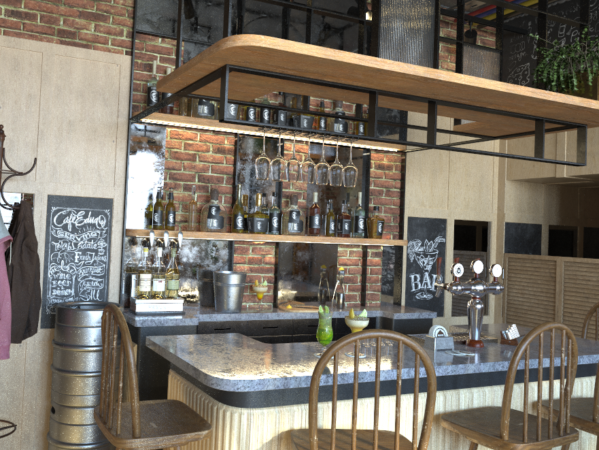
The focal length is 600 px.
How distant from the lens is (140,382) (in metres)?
3.24

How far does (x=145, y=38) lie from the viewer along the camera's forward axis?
3599mm

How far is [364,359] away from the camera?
256cm

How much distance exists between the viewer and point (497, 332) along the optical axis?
354 centimetres

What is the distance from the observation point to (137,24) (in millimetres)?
3569

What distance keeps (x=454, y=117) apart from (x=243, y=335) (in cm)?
160

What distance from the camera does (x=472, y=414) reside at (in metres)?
2.65

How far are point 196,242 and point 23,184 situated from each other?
111cm

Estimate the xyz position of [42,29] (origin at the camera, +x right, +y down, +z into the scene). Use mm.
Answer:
(-1478, -1126, 3278)

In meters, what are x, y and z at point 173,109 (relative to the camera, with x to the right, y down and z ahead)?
(-0.78, -0.71, 3.62)

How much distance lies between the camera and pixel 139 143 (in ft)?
11.8

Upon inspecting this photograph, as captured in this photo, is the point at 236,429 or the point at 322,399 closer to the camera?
the point at 236,429

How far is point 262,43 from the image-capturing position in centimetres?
208

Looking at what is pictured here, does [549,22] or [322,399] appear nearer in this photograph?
[322,399]

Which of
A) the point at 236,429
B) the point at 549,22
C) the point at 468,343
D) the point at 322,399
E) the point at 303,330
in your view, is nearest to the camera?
the point at 236,429

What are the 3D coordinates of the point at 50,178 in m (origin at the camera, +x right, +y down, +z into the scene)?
(-1.43, -0.27, 3.31)

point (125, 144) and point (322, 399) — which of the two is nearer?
point (322, 399)

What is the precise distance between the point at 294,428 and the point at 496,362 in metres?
0.95

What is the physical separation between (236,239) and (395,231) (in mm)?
1344

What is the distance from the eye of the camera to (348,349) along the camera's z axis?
9.01ft

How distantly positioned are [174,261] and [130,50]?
4.32 feet

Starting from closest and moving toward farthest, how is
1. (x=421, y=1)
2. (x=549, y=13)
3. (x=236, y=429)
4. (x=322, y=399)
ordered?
(x=236, y=429) < (x=322, y=399) < (x=421, y=1) < (x=549, y=13)

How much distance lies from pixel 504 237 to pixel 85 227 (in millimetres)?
3371
